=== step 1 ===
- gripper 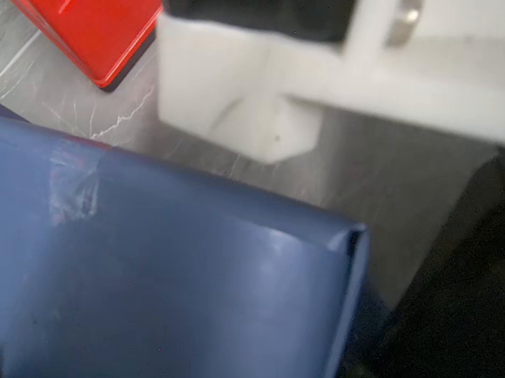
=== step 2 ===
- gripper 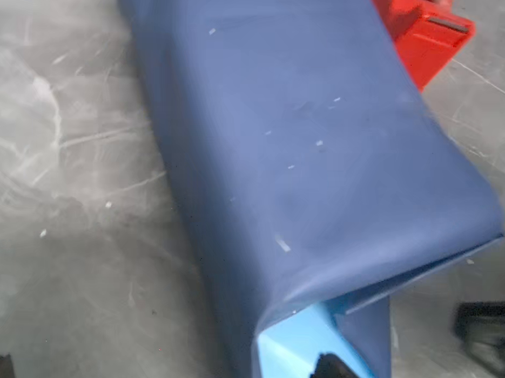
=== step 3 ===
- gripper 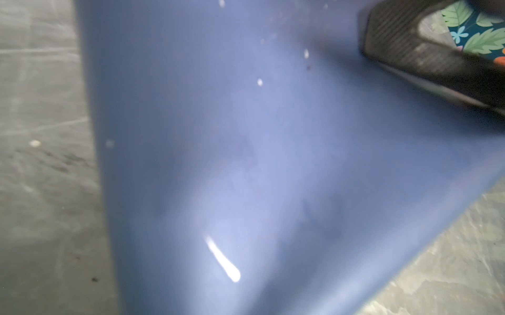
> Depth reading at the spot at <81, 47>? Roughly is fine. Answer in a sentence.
Measured from the camera, the spot at <81, 47> is 97 mm away.
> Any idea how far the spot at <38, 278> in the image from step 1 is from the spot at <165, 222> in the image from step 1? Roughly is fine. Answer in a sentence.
Going straight from the spot at <38, 278> in the image from step 1 to the spot at <165, 222> in the image from step 1 covers 41 mm.
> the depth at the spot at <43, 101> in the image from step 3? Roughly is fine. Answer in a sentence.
The range from the camera to the spot at <43, 101> in the image from step 3 is 85 mm.
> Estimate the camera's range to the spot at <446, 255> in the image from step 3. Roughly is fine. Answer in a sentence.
Measured from the camera, the spot at <446, 255> in the image from step 3 is 194 mm away.
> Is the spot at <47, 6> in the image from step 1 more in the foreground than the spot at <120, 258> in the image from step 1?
no
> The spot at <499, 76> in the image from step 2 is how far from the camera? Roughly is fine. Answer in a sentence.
The picture puts the spot at <499, 76> in the image from step 2 at a depth of 418 mm.
